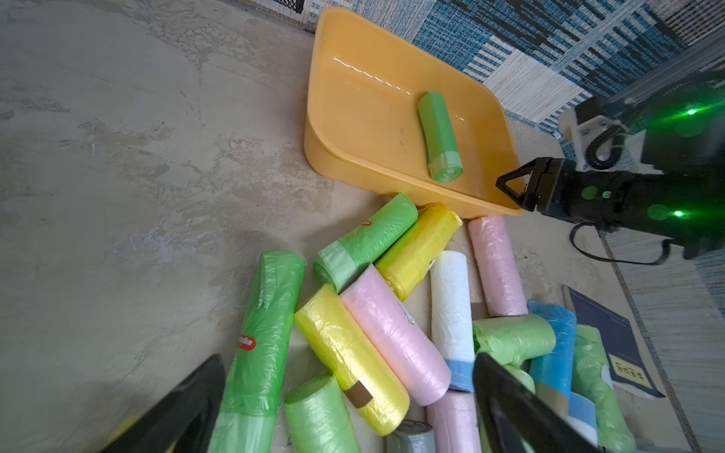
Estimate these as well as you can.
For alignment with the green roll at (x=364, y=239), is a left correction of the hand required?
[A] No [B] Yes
A
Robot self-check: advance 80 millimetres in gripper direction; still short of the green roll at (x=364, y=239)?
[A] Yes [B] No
A
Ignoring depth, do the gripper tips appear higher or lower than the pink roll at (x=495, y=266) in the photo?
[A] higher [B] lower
B
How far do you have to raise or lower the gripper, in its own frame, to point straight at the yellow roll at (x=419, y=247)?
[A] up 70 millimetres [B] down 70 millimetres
B
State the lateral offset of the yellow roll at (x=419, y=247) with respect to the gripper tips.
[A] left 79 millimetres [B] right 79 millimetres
B
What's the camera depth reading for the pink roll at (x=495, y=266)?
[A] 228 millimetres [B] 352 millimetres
B
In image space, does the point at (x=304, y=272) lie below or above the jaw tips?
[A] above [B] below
A
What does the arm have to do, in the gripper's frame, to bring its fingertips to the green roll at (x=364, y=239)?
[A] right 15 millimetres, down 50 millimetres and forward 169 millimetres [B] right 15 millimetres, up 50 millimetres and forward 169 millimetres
A
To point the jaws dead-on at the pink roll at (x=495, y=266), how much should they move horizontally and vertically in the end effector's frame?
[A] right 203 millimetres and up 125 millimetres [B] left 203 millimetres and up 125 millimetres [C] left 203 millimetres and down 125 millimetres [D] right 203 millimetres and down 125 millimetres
D
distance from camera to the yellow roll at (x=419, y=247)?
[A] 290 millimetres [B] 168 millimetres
A
